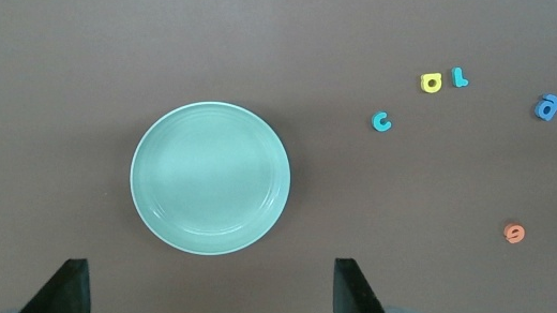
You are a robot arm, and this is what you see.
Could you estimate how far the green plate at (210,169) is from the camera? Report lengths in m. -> 0.535
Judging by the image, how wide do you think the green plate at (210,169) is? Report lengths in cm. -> 19.7
